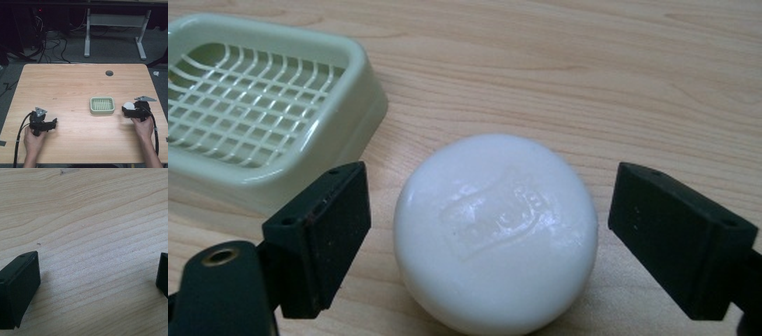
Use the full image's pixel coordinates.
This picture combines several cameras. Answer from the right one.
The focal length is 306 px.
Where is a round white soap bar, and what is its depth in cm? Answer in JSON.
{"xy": [495, 231], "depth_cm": 8.9}
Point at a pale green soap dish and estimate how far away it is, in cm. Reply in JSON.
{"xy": [257, 105], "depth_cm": 15.1}
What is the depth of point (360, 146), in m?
0.148
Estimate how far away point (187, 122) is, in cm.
14.7
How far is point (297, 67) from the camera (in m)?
0.161
